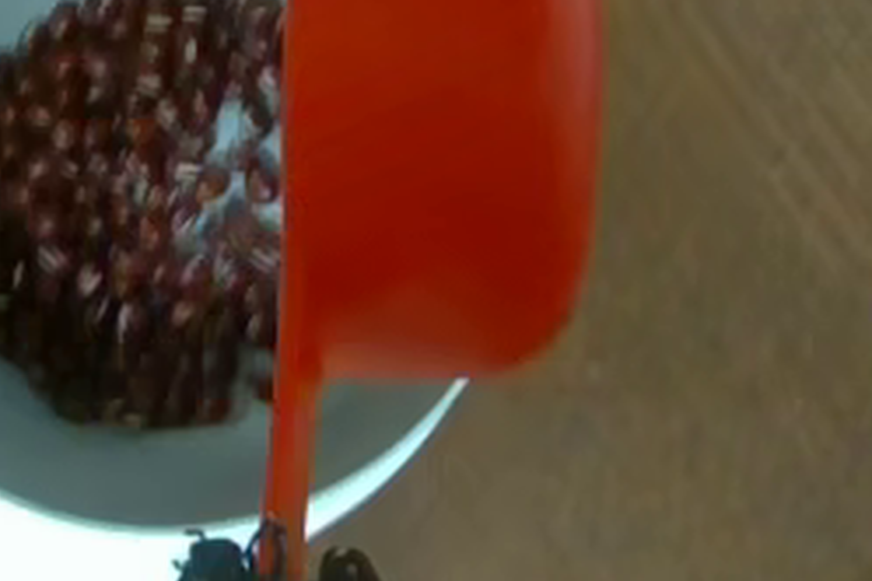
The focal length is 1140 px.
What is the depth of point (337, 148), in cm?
9.7
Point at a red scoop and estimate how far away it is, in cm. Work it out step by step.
Pixel: (443, 8)
Endpoints: (285, 179), (593, 192)
Span in the image = sqrt((593 - 285)^2 + (192 - 179)^2) = 308 px
True span ≈ 2.7 cm
Distance from the camera = focal length * true span / span in the image = 1140 * 2.7 / 308 = 10.0 cm
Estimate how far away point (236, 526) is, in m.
0.178
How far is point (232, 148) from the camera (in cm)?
22.7
